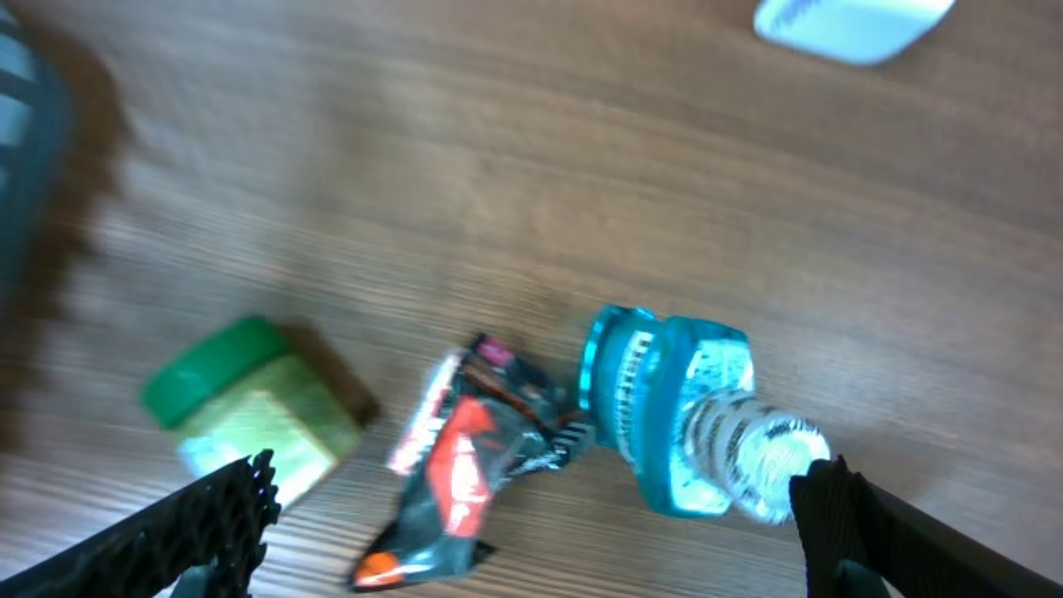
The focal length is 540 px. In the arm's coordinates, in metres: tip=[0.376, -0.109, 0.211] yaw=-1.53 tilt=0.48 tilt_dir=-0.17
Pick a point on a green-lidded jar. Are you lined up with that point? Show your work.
Green-lidded jar: at (238, 397)
Where the gripper would land: (491, 371)
Error right in the image ≈ -0.112 m
Error up in the image ≈ -0.008 m
Image right, in the arm's axes = (cos(yaw), sin(yaw)) = (cos(-1.53), sin(-1.53)) = (0.041, -0.999)
Image up, in the arm's axes = (-sin(yaw), cos(yaw)) = (0.999, 0.041)
Move = error right × image right + error up × image up = -0.112 × (0.041, -0.999) + (-0.008) × (0.999, 0.041) = (-0.013, 0.112) m
New position = tip + move = (0.376, -0.109) + (-0.013, 0.112) = (0.363, 0.003) m
Length of the move = √((-0.013)² + 0.112²) = 0.113 m
Lined up (within 0.02 m)? 0.113 ≥ 0.02, so no
